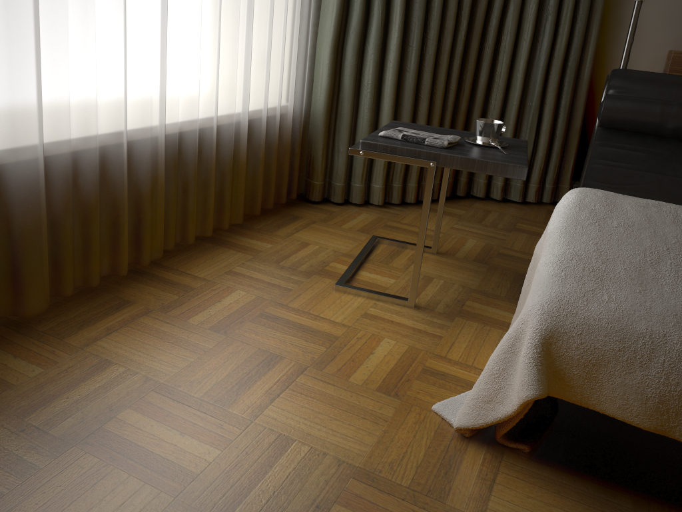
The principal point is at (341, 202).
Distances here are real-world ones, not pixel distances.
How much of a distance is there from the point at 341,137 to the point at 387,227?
1.65ft

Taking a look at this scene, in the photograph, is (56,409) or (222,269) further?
(222,269)

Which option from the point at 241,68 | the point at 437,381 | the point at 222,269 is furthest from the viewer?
the point at 241,68

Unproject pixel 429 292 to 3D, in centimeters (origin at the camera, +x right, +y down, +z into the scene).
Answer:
(31, 31, 206)

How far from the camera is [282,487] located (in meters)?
1.14

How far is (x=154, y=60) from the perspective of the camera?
1.80m

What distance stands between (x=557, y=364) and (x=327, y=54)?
1.85 meters

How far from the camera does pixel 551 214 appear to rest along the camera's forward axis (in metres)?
3.15

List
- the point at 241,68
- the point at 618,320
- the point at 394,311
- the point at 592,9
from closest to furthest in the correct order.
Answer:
the point at 618,320
the point at 394,311
the point at 241,68
the point at 592,9

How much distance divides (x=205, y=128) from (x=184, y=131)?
103 millimetres

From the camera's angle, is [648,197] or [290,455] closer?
[290,455]

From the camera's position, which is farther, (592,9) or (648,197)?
(592,9)

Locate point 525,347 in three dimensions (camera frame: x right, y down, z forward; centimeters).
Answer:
(38, 30, 121)

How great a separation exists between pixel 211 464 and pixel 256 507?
0.47ft

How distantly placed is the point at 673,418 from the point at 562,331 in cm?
24

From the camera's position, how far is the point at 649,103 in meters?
2.22

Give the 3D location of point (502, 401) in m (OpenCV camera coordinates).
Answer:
(0.35, 0.42, 1.26)

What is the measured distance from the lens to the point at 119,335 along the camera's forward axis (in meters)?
1.60

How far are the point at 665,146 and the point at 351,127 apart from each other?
4.36 ft

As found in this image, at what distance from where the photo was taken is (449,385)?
1530 mm

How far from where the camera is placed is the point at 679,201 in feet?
6.73

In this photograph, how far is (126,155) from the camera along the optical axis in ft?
5.74

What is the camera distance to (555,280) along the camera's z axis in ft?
4.14
